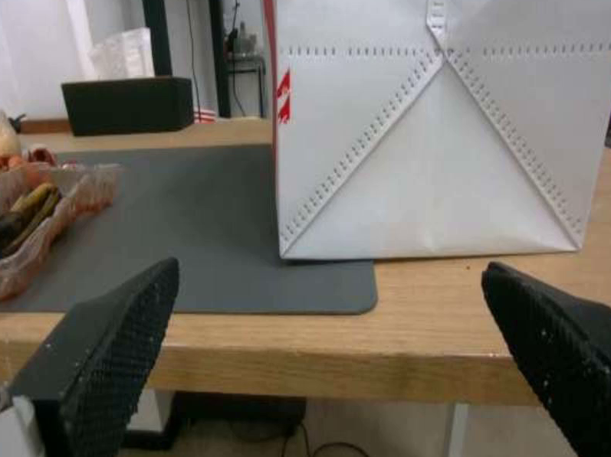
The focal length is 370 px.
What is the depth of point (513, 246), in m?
0.230
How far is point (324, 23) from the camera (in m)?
0.199
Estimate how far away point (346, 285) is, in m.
0.210
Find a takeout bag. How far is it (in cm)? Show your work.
Location: (443, 102)
Endpoints: (274, 117), (608, 117)
Span in pixels = 608 - 274 = 334 px
Actual span ~ 19.9 cm
Depth = focal length * actual span / span in pixels = 370 * 19.9 / 334 = 22.0 cm
